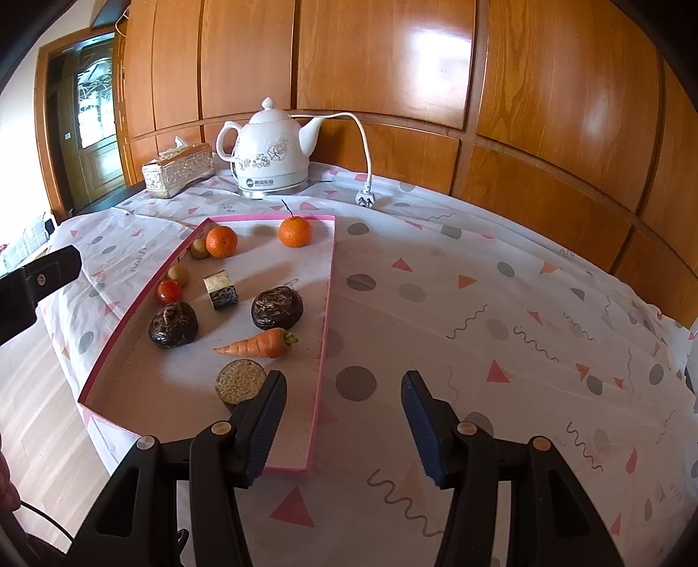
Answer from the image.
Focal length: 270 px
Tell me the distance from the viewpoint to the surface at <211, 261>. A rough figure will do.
12 in

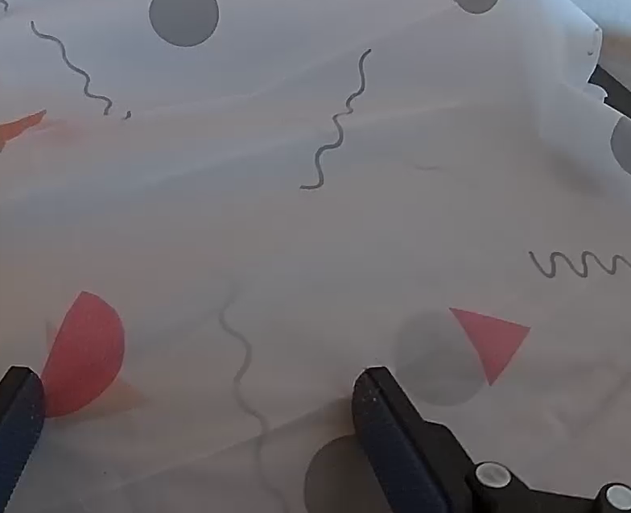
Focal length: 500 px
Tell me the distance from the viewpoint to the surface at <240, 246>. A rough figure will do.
6 in

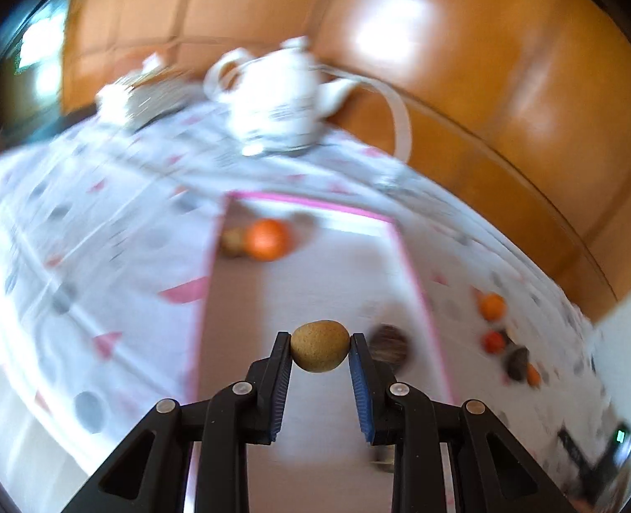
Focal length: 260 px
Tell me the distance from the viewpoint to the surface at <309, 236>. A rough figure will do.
11 in

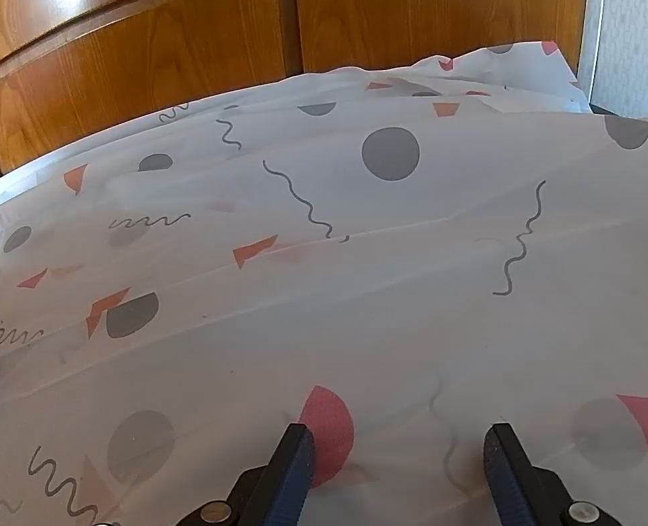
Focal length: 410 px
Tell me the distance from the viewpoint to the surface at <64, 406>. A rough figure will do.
6 in

